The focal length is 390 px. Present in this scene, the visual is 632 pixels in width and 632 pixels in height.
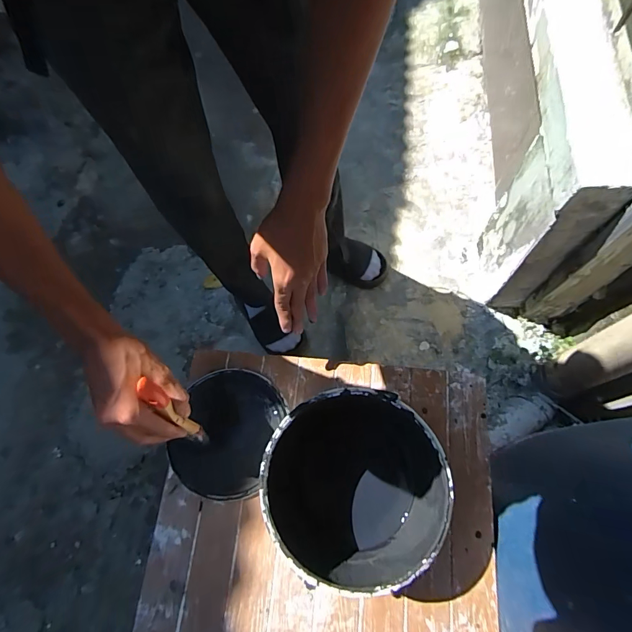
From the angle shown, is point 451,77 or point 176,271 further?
point 451,77

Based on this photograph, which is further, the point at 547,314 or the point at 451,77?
the point at 451,77

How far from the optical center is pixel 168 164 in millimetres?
545

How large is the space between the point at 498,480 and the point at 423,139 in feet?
3.59

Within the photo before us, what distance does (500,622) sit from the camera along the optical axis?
1.559 feet

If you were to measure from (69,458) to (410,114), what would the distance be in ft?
4.85

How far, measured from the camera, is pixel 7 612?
88.9 centimetres

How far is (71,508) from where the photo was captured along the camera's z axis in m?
0.97

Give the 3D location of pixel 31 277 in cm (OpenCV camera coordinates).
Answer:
(-25.1, -3.4, 34.1)

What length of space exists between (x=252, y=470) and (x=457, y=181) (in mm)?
1083

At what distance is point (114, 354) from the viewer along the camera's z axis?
15.38 inches

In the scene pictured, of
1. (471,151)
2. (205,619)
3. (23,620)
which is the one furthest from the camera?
(471,151)

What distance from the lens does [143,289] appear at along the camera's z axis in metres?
1.16

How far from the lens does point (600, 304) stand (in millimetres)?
861

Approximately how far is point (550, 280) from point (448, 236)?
1.147 ft

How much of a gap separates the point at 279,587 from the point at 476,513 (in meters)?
0.28

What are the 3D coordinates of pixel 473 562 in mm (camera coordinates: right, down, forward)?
(204, 320, 500)

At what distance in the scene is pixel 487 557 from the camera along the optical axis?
1.651 ft

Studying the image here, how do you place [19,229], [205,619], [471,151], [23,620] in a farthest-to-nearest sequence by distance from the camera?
[471,151], [23,620], [205,619], [19,229]

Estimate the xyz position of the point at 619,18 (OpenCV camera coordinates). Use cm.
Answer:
(51.9, -50.7, 65.9)

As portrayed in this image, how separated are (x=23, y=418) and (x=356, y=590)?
1093mm

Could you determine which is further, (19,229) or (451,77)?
(451,77)

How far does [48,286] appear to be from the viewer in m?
0.35
